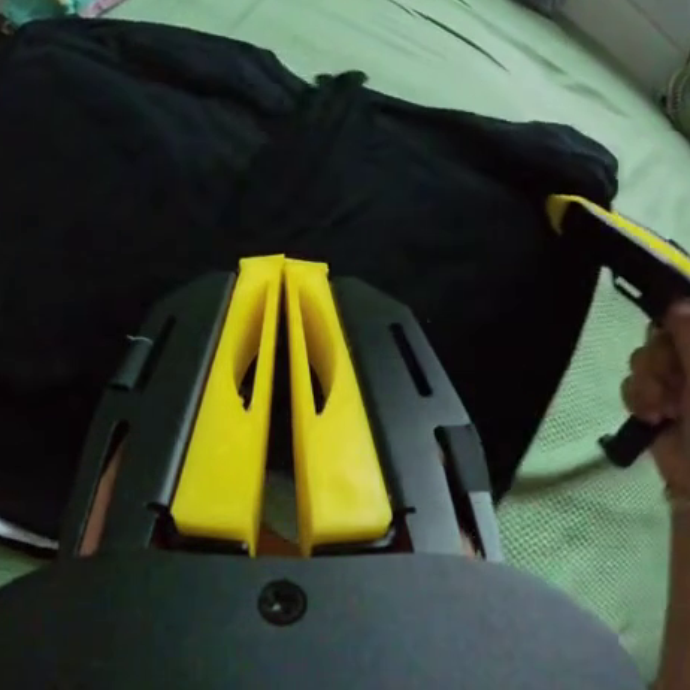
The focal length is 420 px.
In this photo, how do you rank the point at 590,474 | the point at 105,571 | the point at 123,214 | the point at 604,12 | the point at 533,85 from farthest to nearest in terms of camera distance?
1. the point at 604,12
2. the point at 533,85
3. the point at 590,474
4. the point at 123,214
5. the point at 105,571

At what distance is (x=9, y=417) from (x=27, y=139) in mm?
175

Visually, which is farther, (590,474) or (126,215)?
(590,474)

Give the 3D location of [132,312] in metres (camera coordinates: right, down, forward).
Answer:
(-0.124, -0.017, 0.224)

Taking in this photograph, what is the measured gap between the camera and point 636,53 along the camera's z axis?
41.76 inches

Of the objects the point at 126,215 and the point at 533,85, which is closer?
the point at 126,215

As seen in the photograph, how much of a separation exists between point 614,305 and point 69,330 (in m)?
0.59

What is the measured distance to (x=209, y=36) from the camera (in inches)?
11.23

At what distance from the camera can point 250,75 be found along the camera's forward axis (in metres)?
0.29

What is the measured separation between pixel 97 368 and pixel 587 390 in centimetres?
45.7

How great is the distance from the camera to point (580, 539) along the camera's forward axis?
369mm

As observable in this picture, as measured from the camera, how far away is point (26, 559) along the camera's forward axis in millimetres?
199

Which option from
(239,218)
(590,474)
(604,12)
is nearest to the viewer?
(239,218)

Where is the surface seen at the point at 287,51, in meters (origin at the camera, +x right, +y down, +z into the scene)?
(-0.061, -0.344, 0.413)

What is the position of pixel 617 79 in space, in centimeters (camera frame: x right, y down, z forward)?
(87.6, -76.9, 97.9)

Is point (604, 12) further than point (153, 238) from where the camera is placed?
Yes

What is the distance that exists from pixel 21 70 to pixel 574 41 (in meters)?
1.40

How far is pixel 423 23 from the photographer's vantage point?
57.3 cm

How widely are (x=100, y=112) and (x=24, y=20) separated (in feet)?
0.59

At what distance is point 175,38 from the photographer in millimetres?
266

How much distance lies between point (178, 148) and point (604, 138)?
85.7cm

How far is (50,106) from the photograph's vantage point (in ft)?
0.67

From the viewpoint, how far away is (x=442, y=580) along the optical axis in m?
0.06
